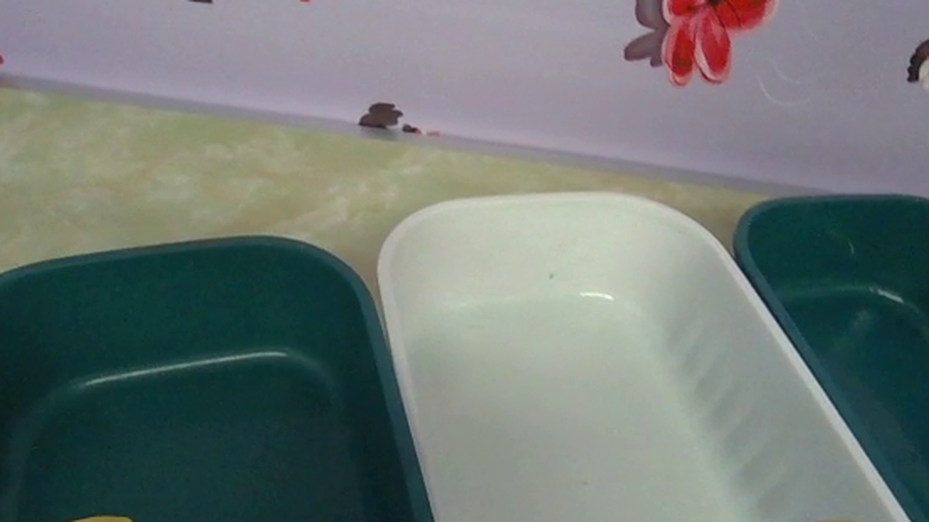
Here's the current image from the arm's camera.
Moving sideways, through which edge could the teal bin located at <199, 391> leave the frame after the shorter trip: left or right? Answer: left
Is the left half of the image free of the part of the teal bin located at <199, 391>? Answer: no
